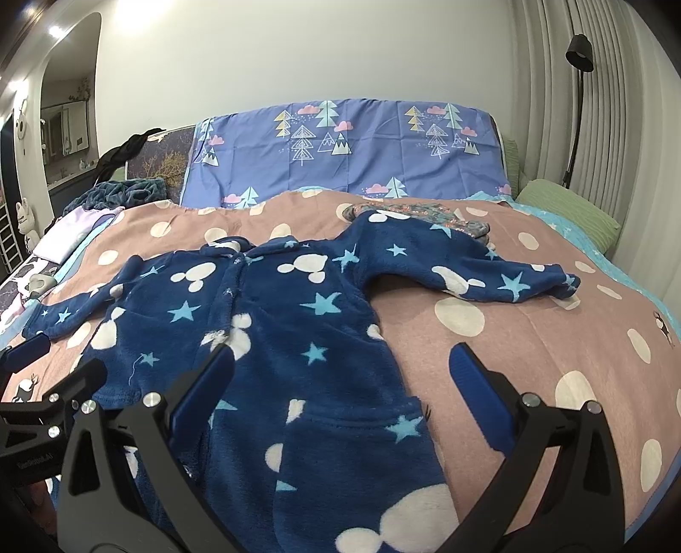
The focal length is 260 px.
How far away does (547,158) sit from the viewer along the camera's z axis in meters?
0.93

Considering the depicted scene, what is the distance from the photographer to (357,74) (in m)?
1.00

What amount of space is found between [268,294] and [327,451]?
22.7 cm

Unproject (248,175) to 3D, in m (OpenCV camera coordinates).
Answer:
(-0.400, -0.403, 1.018)

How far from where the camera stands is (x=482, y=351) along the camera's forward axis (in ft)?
0.80

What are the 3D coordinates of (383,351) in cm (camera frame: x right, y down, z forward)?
(4.2, 8.1, 24.8)

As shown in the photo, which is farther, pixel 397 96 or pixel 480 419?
pixel 397 96

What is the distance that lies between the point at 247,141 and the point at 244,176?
17.5 centimetres

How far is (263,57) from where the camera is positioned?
0.94 meters

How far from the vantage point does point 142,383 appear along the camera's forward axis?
19.5cm

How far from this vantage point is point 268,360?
0.24 meters

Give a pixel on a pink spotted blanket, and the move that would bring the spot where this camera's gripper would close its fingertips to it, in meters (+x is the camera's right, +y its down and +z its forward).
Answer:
(532, 332), offset (0.237, 0.042, 0.125)

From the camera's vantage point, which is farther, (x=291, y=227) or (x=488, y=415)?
(x=291, y=227)

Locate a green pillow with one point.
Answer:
(566,209)

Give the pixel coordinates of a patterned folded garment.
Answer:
(426, 213)

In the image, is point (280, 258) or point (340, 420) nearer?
point (340, 420)

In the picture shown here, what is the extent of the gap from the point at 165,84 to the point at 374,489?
5.867ft

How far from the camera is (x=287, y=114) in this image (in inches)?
39.40

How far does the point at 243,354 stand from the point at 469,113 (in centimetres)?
135.2

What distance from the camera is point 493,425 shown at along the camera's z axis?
6.5cm
